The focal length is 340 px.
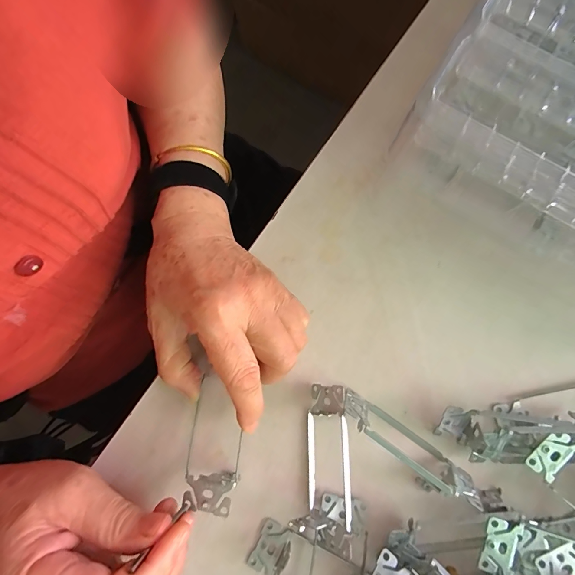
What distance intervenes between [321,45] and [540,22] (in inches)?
35.55

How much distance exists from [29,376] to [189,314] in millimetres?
161

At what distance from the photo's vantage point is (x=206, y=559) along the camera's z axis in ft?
0.79

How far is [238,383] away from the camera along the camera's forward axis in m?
0.21

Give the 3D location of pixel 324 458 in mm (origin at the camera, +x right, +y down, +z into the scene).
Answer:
(27, 127, 255)

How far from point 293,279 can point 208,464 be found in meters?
0.15

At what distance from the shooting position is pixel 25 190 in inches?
6.26

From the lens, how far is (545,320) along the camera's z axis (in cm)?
26.2

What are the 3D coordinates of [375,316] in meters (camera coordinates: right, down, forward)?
(0.070, 0.023, 0.272)

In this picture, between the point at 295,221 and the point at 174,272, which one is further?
the point at 295,221

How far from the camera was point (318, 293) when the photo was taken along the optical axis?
0.907 feet

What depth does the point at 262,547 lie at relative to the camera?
0.791 feet

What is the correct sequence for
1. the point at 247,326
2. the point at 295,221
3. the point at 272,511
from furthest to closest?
1. the point at 295,221
2. the point at 272,511
3. the point at 247,326

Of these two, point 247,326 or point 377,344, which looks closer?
point 247,326

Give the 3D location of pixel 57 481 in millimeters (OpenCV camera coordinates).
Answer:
(-135, 114, 202)

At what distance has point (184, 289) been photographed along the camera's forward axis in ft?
0.71

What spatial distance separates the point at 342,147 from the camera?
316mm

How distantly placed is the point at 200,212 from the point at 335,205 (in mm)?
112

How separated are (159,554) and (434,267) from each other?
0.26 meters

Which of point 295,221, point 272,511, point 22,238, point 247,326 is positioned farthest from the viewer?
point 295,221

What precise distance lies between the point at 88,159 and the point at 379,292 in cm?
21.3

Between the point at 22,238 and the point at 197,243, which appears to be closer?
the point at 22,238

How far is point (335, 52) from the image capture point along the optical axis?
0.96 m
